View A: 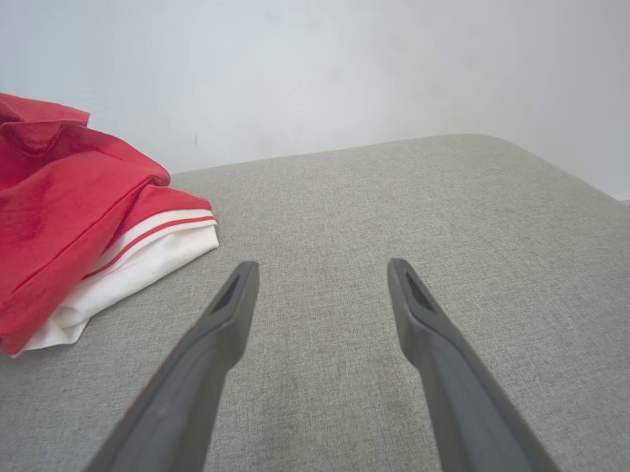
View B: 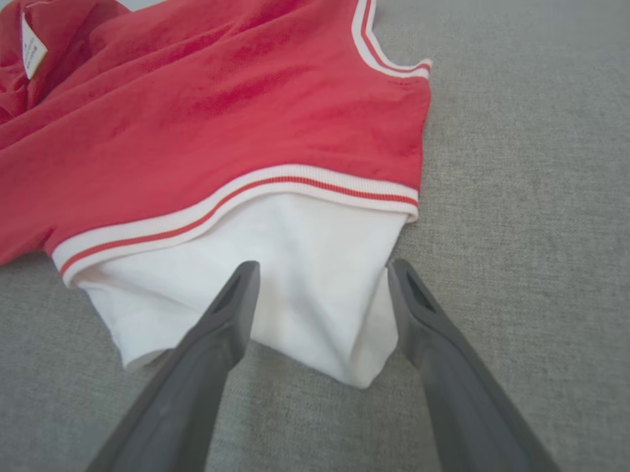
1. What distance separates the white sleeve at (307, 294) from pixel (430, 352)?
roughly 49 mm
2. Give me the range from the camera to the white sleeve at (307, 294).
roughly 112 mm
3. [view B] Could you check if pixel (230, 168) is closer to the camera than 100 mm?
no
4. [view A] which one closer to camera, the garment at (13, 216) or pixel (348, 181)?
the garment at (13, 216)
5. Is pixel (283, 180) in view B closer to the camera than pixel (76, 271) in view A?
yes
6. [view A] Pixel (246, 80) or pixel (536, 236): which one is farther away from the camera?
pixel (246, 80)
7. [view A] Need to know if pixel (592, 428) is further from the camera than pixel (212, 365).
yes
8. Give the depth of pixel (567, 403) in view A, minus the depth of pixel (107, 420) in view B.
21 mm
